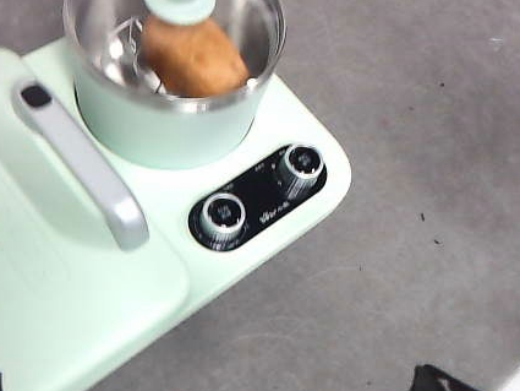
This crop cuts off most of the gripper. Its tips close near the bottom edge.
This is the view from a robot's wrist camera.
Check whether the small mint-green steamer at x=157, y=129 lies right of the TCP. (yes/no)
No.
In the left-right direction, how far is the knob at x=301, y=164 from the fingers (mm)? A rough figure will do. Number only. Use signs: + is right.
74
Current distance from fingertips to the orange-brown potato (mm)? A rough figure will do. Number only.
316
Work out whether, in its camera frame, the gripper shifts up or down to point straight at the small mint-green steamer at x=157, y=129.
up
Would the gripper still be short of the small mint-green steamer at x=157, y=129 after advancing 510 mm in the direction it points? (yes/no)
No.
